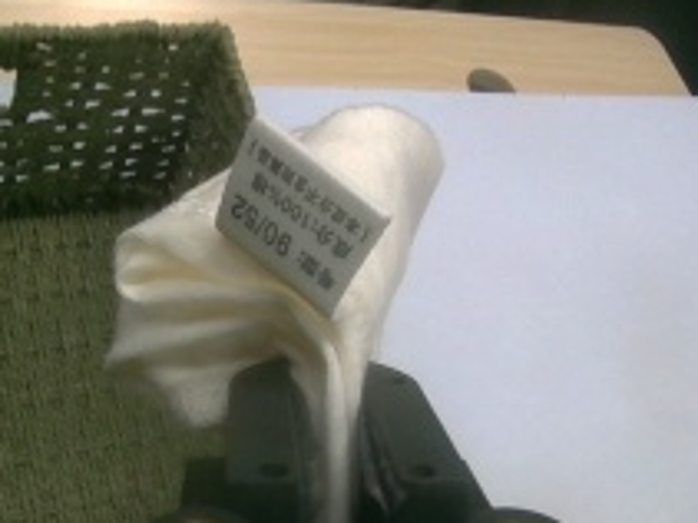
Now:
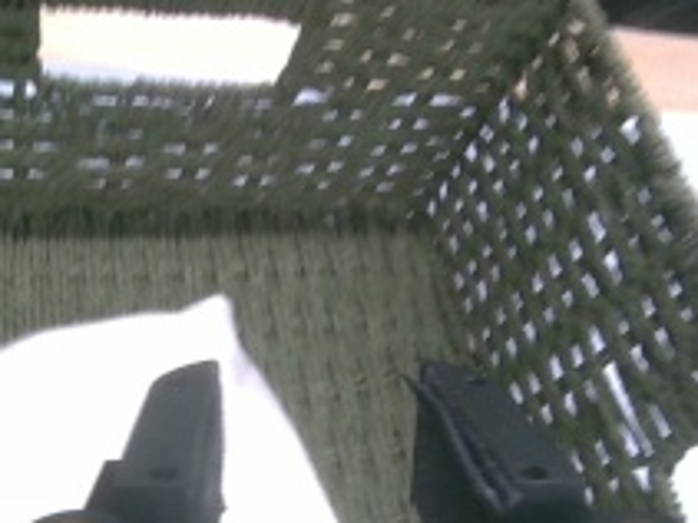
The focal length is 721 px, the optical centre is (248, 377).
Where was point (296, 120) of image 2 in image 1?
[33, 133]
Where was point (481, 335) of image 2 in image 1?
hidden
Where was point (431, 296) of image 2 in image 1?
hidden
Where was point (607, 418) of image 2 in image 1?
hidden
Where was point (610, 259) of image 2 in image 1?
hidden
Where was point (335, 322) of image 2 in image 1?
[88, 286]
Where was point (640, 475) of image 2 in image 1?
hidden
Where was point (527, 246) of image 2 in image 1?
hidden
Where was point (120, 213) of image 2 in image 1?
out of view
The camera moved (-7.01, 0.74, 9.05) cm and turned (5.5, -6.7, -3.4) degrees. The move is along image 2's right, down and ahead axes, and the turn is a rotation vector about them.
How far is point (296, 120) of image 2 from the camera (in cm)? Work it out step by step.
Match in image 1: (33, 133)
Lens distortion: small
Without the rotation = (33, 133) rotated by (-5.5, 6.7, 3.4) degrees = (139, 204)
Parallax in x = 139 - 296 = -157 px
Pixels from centre = 139 - 248 = -109 px
Depth = (focal length × move right - pixels from centre × move ahead) / parallax = (721 × (-7.01) - (-109) × 9.05) / (-157) = (-5054.21 - (-986.45)) / (-157) = -4067.76 / (-157) = 25.9 cm
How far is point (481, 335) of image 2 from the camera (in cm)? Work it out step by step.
Match in image 1: hidden, so can't triangulate
Depth by eye ≈ 27.9 cm
